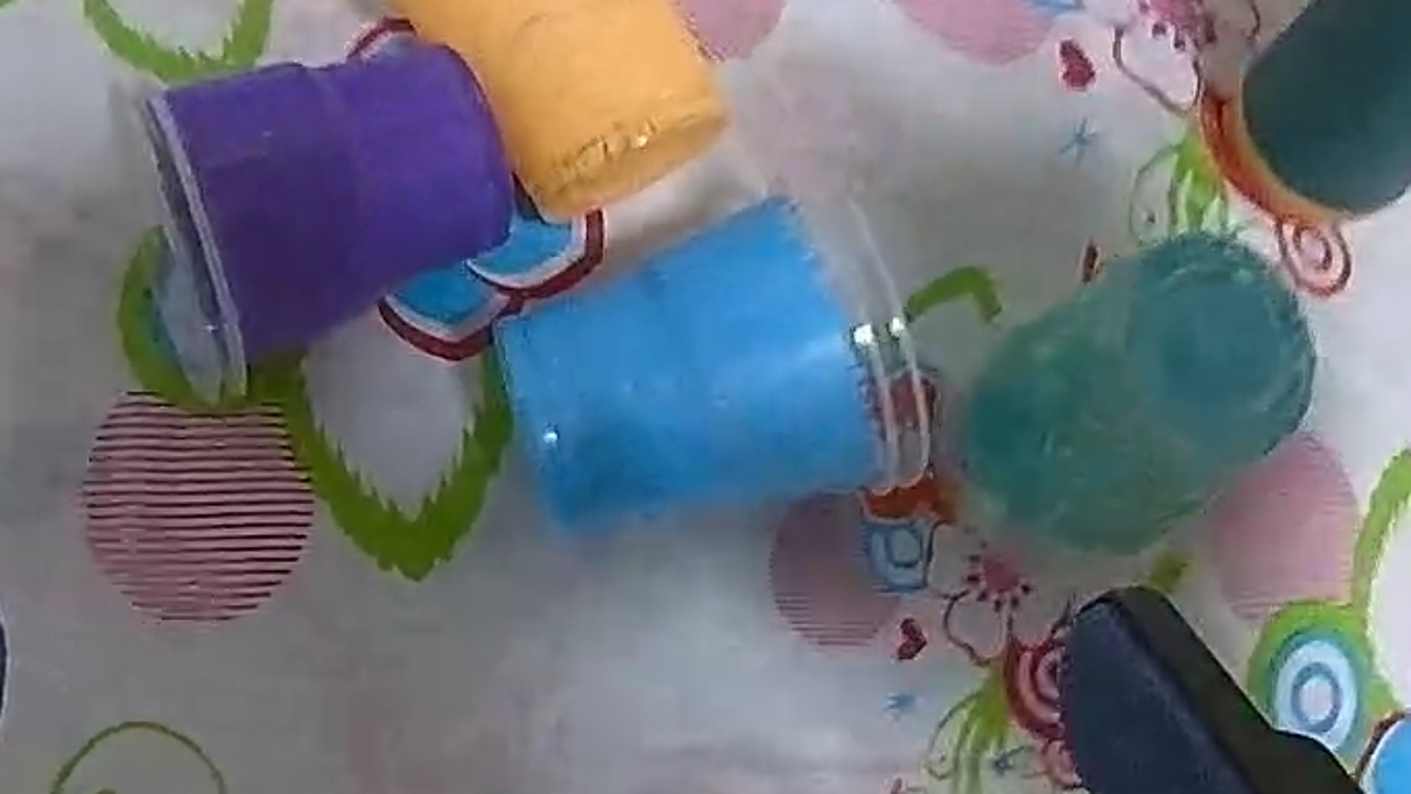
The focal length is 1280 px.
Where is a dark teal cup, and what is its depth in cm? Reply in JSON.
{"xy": [1401, 52], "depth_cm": 27.4}
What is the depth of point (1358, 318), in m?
0.328
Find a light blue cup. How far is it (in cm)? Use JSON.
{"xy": [688, 372], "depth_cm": 25.3}
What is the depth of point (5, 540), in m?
0.287
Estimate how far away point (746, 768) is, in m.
0.274
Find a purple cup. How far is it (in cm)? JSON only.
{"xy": [336, 193], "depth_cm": 26.7}
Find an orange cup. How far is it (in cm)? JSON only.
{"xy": [560, 30], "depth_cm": 29.1}
